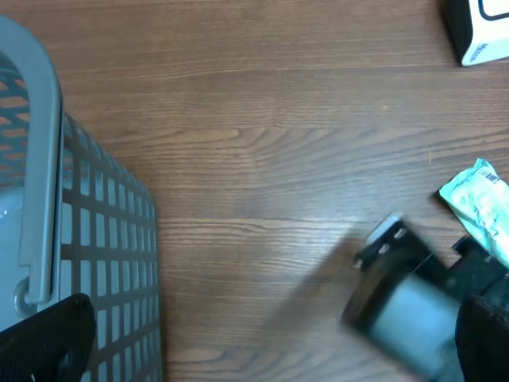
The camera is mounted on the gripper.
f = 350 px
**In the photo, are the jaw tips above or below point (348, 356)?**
In the photo, the jaw tips are above point (348, 356).

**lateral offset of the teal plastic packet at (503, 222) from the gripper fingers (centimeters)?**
That's 27.3 centimeters right.

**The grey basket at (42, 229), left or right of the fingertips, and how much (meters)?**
Something like 0.111 meters left.

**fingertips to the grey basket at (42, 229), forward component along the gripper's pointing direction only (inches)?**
2.8 inches from the fingertips.

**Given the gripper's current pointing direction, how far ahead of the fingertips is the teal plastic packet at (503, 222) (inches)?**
Looks like 10.8 inches.

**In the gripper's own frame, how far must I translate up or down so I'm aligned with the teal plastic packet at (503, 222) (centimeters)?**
It's 13.6 centimeters down in the gripper's frame.

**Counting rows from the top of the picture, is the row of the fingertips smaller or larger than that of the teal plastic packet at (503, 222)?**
The row number is larger for the fingertips.

